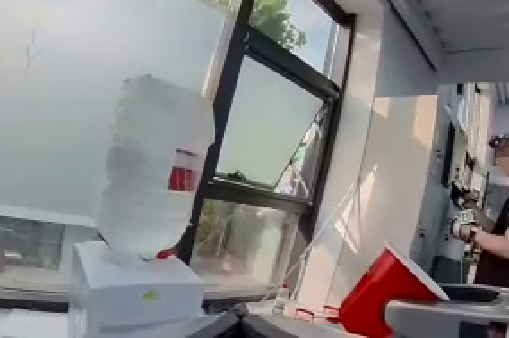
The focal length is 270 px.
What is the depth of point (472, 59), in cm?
224.9
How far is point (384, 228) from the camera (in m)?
1.469
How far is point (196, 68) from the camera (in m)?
1.297
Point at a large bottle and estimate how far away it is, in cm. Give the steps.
Location: (163, 124)
Edge pixels: (132, 253), (174, 86)
Apparent size = √((174 - 132)² + (253 - 86)²) = 172 px
Actual size ≈ 41.5 cm
Depth = focal length × actual size / apparent size = 270 × 41.5 / 172 = 65.1 cm
